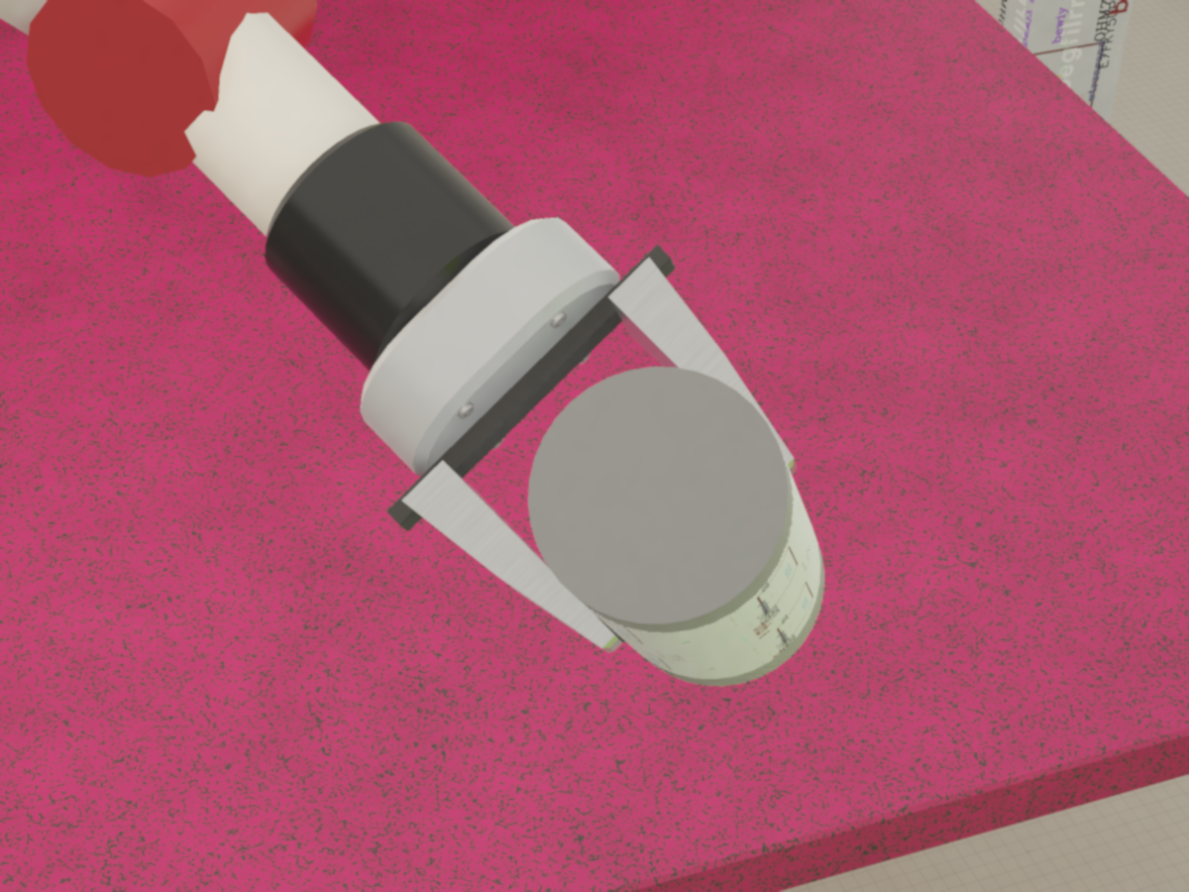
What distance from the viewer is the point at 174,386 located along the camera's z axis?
3.950ft

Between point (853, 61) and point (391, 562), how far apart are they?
552mm

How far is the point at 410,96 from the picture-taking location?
4.731 ft

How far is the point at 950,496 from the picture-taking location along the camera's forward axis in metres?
1.154

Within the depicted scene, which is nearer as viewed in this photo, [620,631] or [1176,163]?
[620,631]

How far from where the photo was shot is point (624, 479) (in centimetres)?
54.2

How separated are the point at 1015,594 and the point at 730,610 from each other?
580mm

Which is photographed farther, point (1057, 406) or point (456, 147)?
point (456, 147)

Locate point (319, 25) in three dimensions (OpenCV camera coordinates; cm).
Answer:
(-17.4, -26.6, 150.9)

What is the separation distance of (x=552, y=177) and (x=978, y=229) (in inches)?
9.61

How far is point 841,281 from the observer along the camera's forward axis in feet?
4.258

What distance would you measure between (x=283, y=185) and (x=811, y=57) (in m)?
0.894

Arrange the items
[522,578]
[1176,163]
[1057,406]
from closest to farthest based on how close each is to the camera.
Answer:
[522,578]
[1057,406]
[1176,163]

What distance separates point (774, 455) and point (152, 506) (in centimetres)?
64.1

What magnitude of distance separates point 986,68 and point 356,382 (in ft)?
1.652

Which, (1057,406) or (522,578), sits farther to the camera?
(1057,406)

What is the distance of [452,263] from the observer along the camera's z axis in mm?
629

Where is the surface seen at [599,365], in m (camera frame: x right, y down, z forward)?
(0.003, -0.042, 1.230)

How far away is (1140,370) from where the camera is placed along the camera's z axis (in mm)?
1242

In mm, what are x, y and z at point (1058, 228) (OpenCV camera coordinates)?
(262, -123, 1348)

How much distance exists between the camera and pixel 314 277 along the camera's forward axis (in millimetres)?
642

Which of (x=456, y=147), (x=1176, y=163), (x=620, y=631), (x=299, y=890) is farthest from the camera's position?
(x=1176, y=163)

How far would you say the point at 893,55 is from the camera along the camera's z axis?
1.503 m
